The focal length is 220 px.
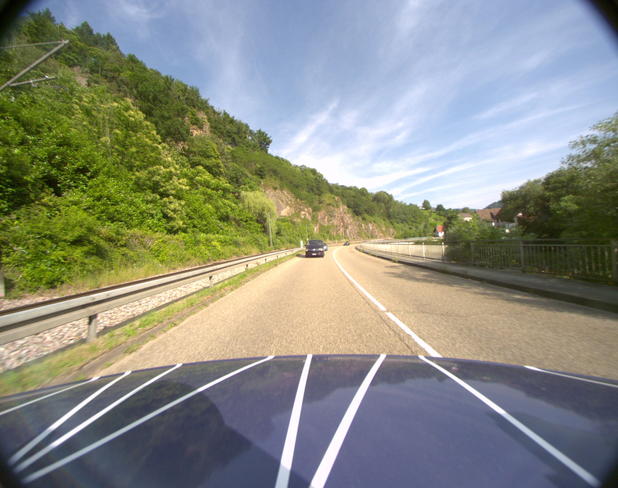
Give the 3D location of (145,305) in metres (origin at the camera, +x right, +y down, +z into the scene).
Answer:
(-3.29, 1.17, 4.33)

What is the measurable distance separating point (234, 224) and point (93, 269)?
26.3 meters

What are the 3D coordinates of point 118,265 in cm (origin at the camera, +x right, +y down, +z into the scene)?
(-935, 91, 1059)

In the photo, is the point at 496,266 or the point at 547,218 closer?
the point at 496,266

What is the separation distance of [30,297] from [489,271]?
660 inches

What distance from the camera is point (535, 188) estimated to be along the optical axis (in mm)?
44908

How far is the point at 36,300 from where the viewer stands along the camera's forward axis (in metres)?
7.10

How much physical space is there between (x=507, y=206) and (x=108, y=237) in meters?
66.7

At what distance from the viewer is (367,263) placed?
16.6m

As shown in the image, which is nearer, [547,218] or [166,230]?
[166,230]

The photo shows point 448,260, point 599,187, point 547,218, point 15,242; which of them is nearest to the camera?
point 599,187

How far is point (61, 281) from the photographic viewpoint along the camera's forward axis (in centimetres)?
803

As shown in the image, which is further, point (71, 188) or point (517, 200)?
point (517, 200)

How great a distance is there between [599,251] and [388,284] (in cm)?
540

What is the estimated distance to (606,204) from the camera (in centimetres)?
537

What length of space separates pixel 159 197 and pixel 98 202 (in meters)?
6.78

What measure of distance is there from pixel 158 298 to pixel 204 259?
46.7ft

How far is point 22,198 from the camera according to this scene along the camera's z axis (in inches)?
375

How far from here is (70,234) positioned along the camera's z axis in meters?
8.82

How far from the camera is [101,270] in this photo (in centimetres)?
1004

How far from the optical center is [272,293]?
7.39 m

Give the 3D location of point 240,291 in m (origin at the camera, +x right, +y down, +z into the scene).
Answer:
(-2.51, 1.61, 7.82)

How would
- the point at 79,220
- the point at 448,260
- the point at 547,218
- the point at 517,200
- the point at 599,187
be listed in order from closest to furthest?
the point at 599,187 < the point at 79,220 < the point at 448,260 < the point at 547,218 < the point at 517,200
